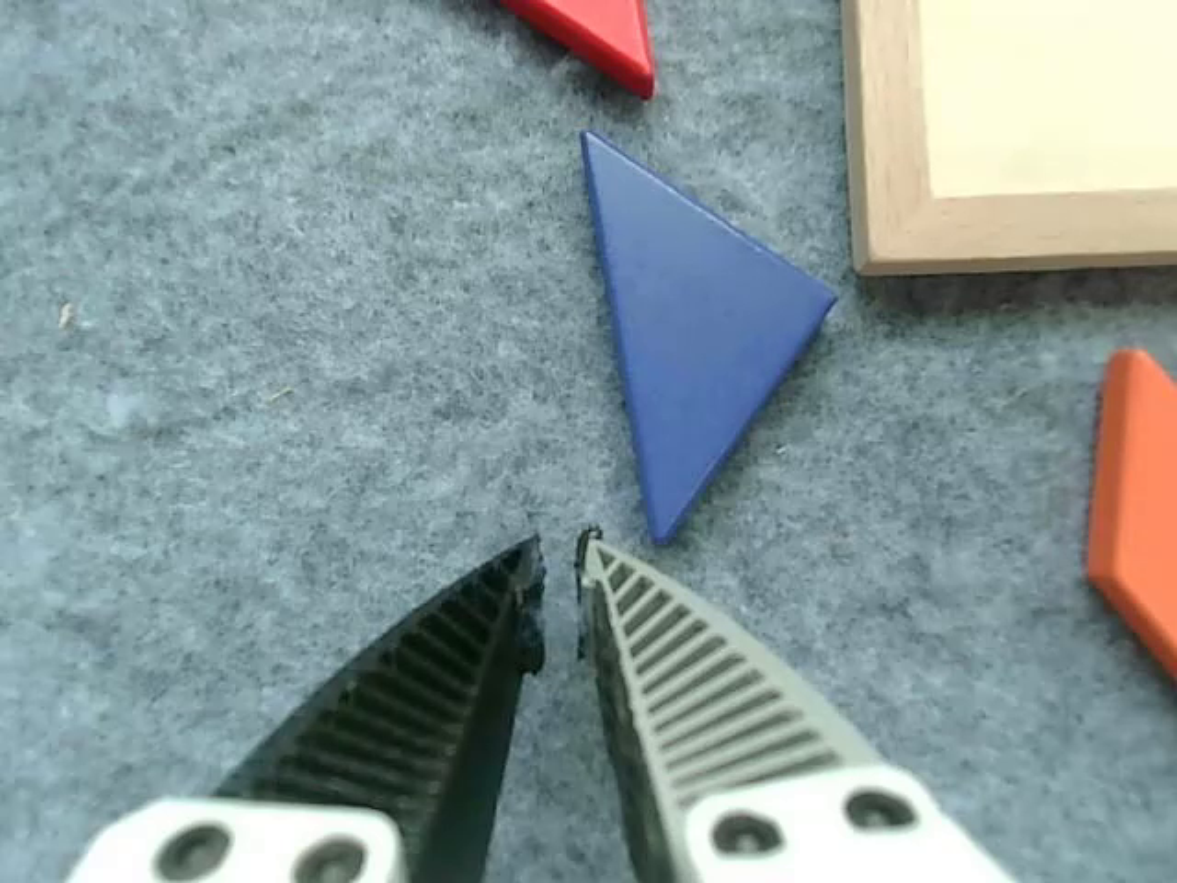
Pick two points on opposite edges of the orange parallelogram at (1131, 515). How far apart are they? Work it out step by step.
Real size: about 4.2 cm
Edges: (1131, 350), (1131, 630)
Size in pixels = 630 - 350 = 280 px
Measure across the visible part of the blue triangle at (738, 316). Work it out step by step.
Real size: about 3.3 cm
Edges: (614, 339), (833, 299)
Size in pixels = sqrt((833 - 614)^2 + (339 - 299)^2) = 223 px
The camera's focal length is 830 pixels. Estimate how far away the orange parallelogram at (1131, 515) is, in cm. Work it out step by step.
Distance = focal length * real size / size in pixels = 830 * 4.2 / 280 = 12.4 cm
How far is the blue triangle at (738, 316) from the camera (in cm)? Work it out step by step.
Distance = focal length * real size / size in pixels = 830 * 3.3 / 223 = 12.3 cm
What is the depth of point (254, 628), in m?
0.135
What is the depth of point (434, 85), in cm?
13.9
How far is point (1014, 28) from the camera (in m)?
0.133
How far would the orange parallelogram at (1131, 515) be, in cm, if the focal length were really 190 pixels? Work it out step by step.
Distance = focal length * real size / size in pixels = 190 * 4.2 / 280 = 2.9 cm
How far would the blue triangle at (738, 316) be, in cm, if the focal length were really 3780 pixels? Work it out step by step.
Distance = focal length * real size / size in pixels = 3780 * 3.3 / 223 = 55.9 cm
